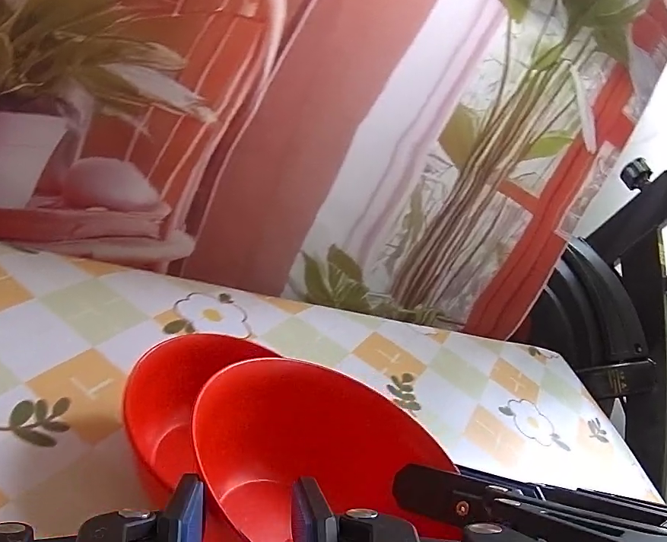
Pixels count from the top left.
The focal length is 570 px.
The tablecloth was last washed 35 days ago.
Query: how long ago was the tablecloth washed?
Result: It was last washed 35 days ago.
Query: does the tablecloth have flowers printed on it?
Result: Yes, there are white flowers printed on it.
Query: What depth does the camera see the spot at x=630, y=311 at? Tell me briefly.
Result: Close to 80.1 centimetres.
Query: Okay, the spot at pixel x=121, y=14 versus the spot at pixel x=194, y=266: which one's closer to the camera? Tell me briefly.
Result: It looks like the spot at pixel x=121, y=14 is nearer.
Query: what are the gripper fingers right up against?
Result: a red bowl
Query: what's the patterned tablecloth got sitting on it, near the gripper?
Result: two red bowls
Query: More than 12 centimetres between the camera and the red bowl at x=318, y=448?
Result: yes
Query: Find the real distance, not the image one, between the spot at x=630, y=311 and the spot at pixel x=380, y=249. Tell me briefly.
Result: About 43.7 centimetres, straight-line.
